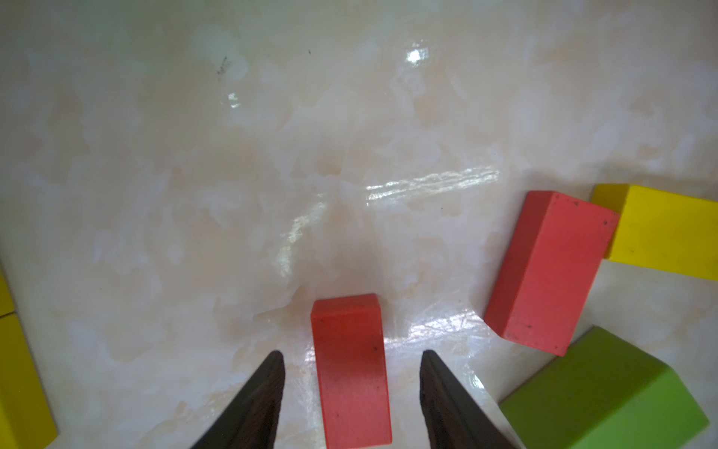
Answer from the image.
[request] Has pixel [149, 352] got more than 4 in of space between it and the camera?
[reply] Yes.
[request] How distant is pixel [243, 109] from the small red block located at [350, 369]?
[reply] ~4.5 in
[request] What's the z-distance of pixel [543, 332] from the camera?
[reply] Looks like 4.2 in.
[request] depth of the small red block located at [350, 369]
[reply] The camera is 4.2 in from the small red block located at [350, 369].
